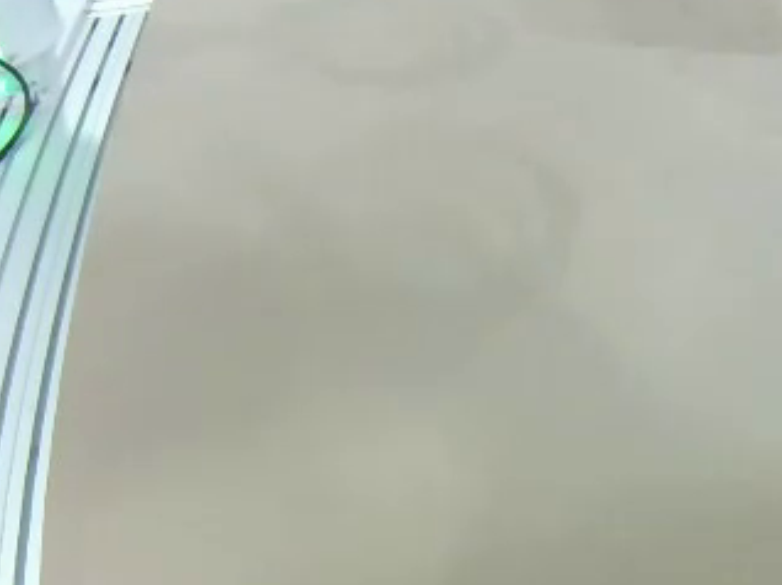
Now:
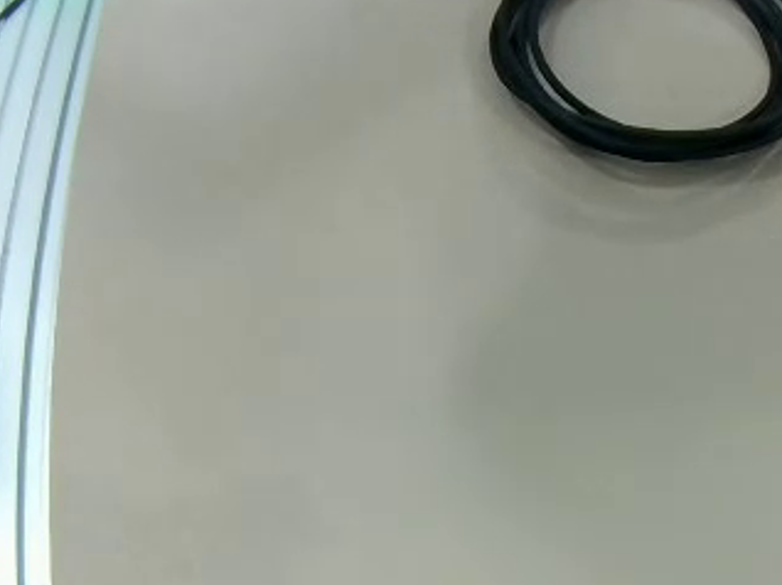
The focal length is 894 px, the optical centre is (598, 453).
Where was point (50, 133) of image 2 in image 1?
[19, 291]
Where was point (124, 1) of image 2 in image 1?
[128, 154]
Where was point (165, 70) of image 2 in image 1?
[170, 217]
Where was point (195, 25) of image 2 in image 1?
[198, 183]
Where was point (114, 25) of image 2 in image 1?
[119, 174]
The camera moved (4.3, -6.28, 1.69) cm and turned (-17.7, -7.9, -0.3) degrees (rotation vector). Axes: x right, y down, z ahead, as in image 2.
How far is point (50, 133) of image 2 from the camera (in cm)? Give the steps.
Same point in image 1: (19, 291)
Lens distortion: too large to triangulate
Depth ~ 52.4 cm
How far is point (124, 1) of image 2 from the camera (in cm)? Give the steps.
Same point in image 1: (128, 154)
Lens distortion: too large to triangulate
Depth ~ 38.3 cm
